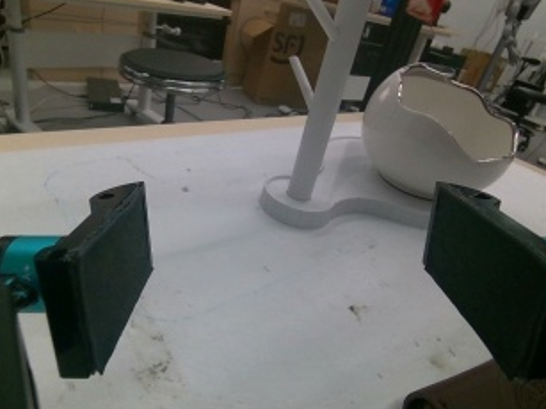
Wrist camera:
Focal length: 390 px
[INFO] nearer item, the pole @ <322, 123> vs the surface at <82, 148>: The pole @ <322, 123>
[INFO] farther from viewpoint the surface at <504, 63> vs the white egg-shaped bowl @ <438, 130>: The surface at <504, 63>
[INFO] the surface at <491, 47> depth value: 3773 mm
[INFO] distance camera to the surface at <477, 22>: 3612 mm
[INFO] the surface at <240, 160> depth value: 375 mm
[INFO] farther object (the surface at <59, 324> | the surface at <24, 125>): The surface at <24, 125>
